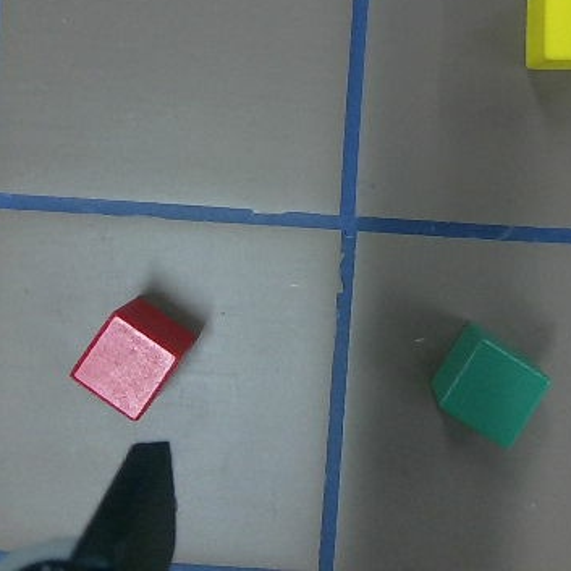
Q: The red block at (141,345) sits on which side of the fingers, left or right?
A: left
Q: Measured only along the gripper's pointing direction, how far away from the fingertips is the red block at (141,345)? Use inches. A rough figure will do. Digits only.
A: 11
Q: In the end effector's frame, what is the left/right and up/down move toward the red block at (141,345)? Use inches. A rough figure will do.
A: 5 left and 3 down
